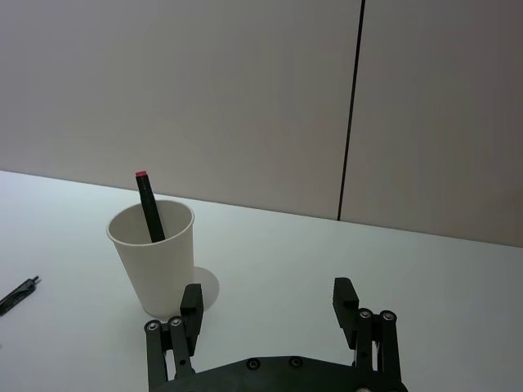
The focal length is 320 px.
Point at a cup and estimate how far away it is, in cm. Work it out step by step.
Location: (156, 256)
Opposite edges: (127, 273), (192, 242)
Apparent size = √((192 - 127)² + (273 - 242)²) = 72 px
Actual size ≈ 7.2 cm
Distance = focal length × actual size / apparent size = 320 × 7.2 / 72 = 32.0 cm
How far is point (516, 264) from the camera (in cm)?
42.8
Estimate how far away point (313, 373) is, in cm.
10.5
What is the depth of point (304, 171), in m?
0.507
